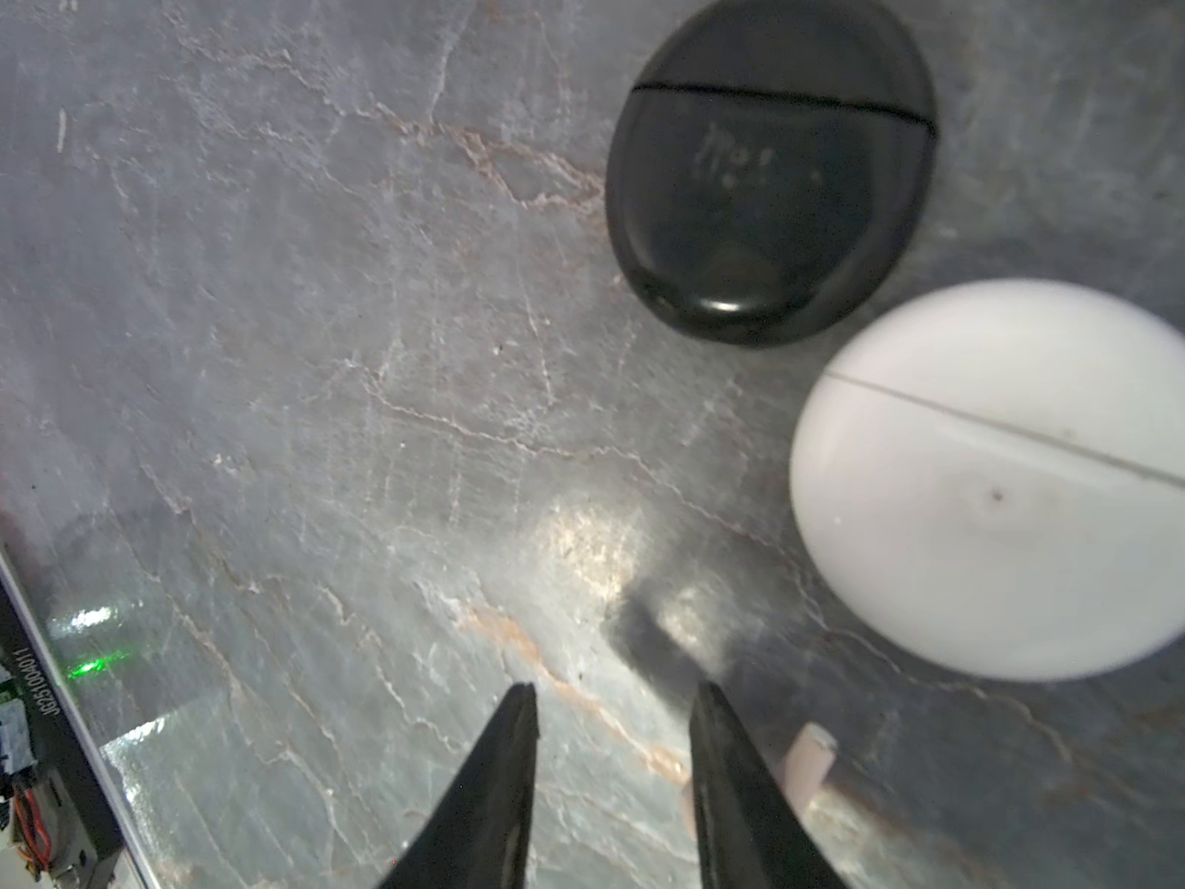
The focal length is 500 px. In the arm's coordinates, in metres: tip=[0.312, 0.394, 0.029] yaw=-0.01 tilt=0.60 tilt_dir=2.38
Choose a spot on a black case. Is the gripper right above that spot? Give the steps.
Black case: pixel (769, 169)
Spot straight below the gripper: (638, 669)
Gap right in the image: about 0.028 m
Gap up in the image: about 0.086 m
Image right, in the arm's axes = (cos(yaw), sin(yaw)) = (cos(-0.01), sin(-0.01)) = (1.000, -0.010)
Image up, in the arm's axes = (-sin(yaw), cos(yaw)) = (0.010, 1.000)
Move = gap right * image right + gap up * image up = 0.028 * (1.000, -0.010) + 0.086 * (0.010, 1.000) = (0.029, 0.086) m
Goal = tip + move = (0.312, 0.394) + (0.029, 0.086) = (0.341, 0.480) m
Distance to move = sqrt(0.029^2 + 0.086^2) = 0.091 m
Lined up (within 0.02 m)? 0.091 >= 0.02, so no
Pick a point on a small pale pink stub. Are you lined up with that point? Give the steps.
Small pale pink stub: pixel (808, 758)
Spot straight below the gripper: (638, 669)
Gap right in the image: about 0.034 m
Gap up in the image: about -0.008 m
Image right, in the arm's axes = (cos(yaw), sin(yaw)) = (cos(-0.01), sin(-0.01)) = (1.000, -0.010)
Image up, in the arm's axes = (-sin(yaw), cos(yaw)) = (0.010, 1.000)
Move = gap right * image right + gap up * image up = 0.034 * (1.000, -0.010) + (-0.008) * (0.010, 1.000) = (0.034, -0.008) m
Goal = tip + move = (0.312, 0.394) + (0.034, -0.008) = (0.346, 0.386) m
Distance to move = sqrt(0.034^2 + (-0.008)^2) = 0.035 m
Lined up (within 0.02 m)? 0.035 >= 0.02, so no
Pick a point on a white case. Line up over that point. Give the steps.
White case: pixel (1024, 476)
Spot straight below the gripper: (638, 669)
Gap right in the image: about 0.060 m
Gap up in the image: about 0.048 m
Image right, in the arm's axes = (cos(yaw), sin(yaw)) = (cos(-0.01), sin(-0.01)) = (1.000, -0.010)
Image up, in the arm's axes = (-sin(yaw), cos(yaw)) = (0.010, 1.000)
Move = gap right * image right + gap up * image up = 0.060 * (1.000, -0.010) + 0.048 * (0.010, 1.000) = (0.060, 0.047) m
Goal = tip + move = (0.312, 0.394) + (0.060, 0.047) = (0.372, 0.441) m
Distance to move = sqrt(0.060^2 + 0.047^2) = 0.076 m
Lined up before moving (within 0.02 m)? 0.076 >= 0.02, so no
